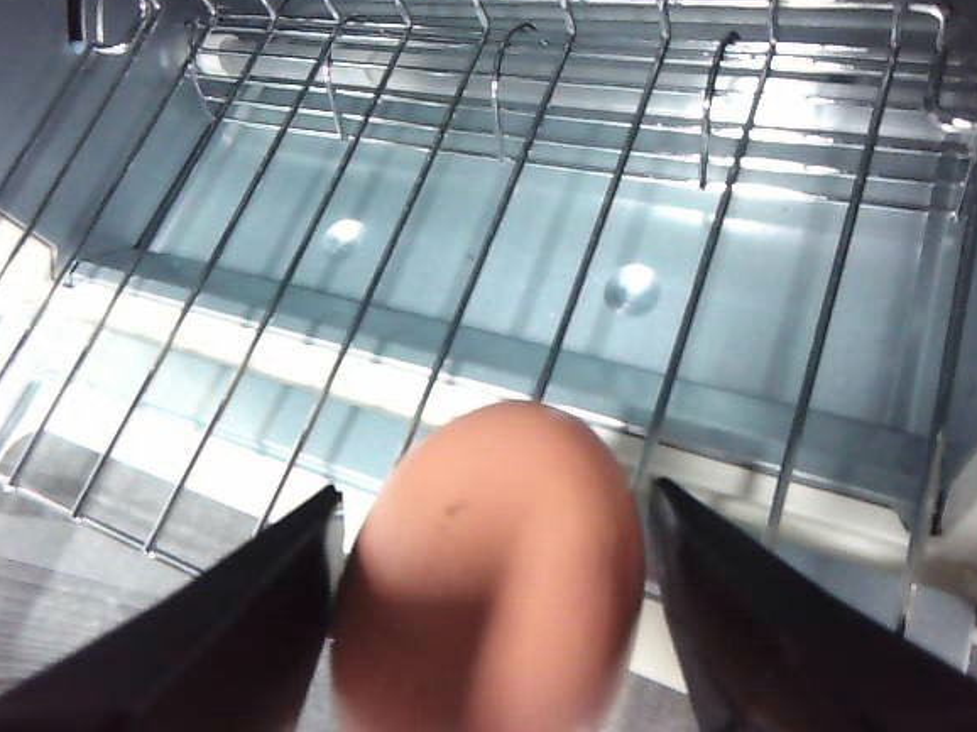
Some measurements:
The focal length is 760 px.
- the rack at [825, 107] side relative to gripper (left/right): Right.
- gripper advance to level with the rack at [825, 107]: 119 millimeters.
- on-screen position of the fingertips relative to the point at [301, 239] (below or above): Below.
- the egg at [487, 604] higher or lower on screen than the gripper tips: Lower.
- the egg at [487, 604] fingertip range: 29 millimeters.
